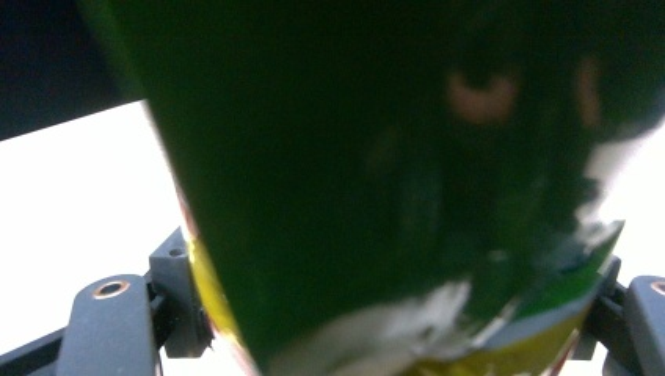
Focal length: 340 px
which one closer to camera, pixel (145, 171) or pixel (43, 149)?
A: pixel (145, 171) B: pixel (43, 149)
A
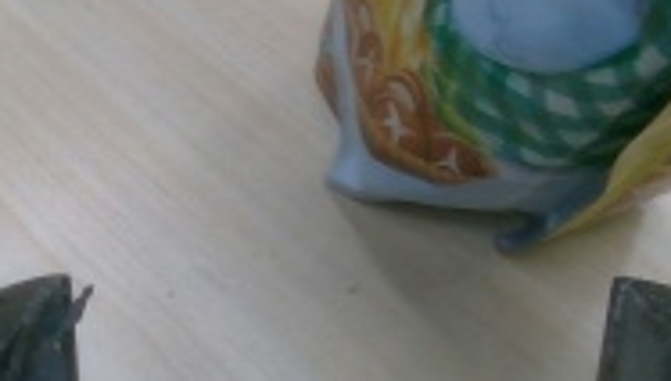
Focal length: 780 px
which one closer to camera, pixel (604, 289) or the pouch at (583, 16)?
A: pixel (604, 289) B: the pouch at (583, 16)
B
